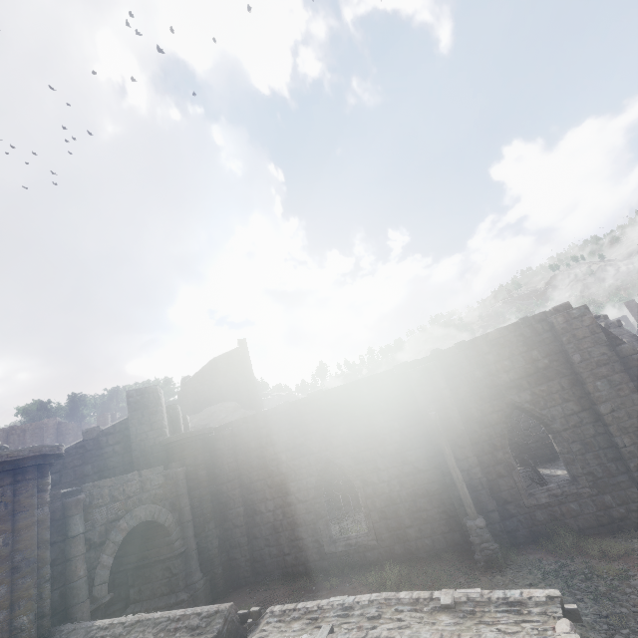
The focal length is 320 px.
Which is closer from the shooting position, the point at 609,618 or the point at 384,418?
the point at 609,618

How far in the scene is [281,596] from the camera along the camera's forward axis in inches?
432

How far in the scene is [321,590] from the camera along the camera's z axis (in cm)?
1078

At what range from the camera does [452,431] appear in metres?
11.9

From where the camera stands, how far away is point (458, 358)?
12.7 m

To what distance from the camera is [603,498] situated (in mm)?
10430

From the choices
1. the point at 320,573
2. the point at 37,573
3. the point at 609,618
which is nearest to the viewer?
the point at 609,618

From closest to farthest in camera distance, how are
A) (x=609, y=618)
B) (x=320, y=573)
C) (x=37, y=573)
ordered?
(x=609, y=618) < (x=37, y=573) < (x=320, y=573)

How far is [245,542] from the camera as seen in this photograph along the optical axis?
13109 mm

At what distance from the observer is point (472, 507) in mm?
10414

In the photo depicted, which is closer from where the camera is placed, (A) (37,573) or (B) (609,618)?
(B) (609,618)

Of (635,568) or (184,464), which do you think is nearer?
(635,568)

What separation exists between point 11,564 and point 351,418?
10429mm

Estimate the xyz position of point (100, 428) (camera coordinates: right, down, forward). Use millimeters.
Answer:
(-9694, 4836, 14133)

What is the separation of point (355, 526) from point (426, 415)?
7.36 m

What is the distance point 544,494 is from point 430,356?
19.5ft

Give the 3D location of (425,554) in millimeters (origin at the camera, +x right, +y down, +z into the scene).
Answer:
(3809, 8459, 11445)

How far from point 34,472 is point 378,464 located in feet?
35.1

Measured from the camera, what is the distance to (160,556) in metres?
11.5

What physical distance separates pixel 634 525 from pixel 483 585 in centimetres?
570

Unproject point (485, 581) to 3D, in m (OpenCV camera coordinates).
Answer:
(4.75, 7.47, 9.07)

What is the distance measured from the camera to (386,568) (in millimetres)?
10219

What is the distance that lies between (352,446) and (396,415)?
2.20 metres
